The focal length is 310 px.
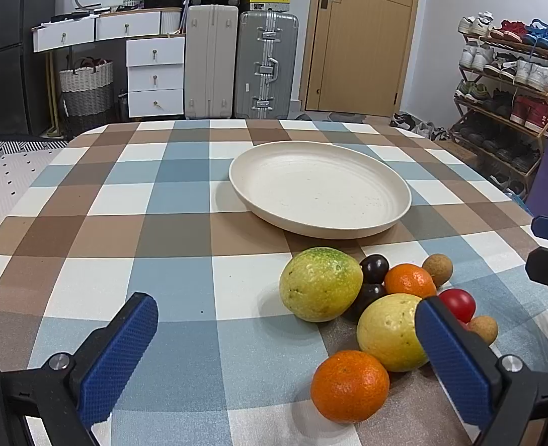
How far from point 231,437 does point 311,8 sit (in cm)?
273.5

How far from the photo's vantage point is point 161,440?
0.143 m

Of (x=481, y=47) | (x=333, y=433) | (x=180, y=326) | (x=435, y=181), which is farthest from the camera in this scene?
(x=481, y=47)

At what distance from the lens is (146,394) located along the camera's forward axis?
0.545ft

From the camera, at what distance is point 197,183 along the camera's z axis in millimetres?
395

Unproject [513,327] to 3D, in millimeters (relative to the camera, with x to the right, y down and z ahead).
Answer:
(230, 106, 221)

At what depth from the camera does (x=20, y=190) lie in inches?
50.01

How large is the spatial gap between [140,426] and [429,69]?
302.9 cm

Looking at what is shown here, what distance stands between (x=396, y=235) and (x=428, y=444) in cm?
23.6

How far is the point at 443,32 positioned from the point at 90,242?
2920mm

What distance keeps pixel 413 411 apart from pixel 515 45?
2.042 m

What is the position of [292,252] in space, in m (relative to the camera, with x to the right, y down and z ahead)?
(0.017, 0.029, 0.300)

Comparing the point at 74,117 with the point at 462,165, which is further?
the point at 74,117

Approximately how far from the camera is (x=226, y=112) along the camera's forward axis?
2.027 meters

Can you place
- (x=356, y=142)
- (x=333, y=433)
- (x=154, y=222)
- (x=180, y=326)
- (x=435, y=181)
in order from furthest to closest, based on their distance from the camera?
(x=356, y=142) → (x=435, y=181) → (x=154, y=222) → (x=180, y=326) → (x=333, y=433)

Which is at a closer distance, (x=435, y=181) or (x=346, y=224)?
(x=346, y=224)

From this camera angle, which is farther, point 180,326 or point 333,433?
point 180,326

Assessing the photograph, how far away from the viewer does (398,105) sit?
277.2 centimetres

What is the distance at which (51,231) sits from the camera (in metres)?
0.281

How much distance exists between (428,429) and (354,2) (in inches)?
112.86

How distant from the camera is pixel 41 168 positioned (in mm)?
1471

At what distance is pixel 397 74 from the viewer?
8.429ft

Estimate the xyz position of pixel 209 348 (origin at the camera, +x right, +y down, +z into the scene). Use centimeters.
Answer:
(-4.7, 9.0, 20.4)
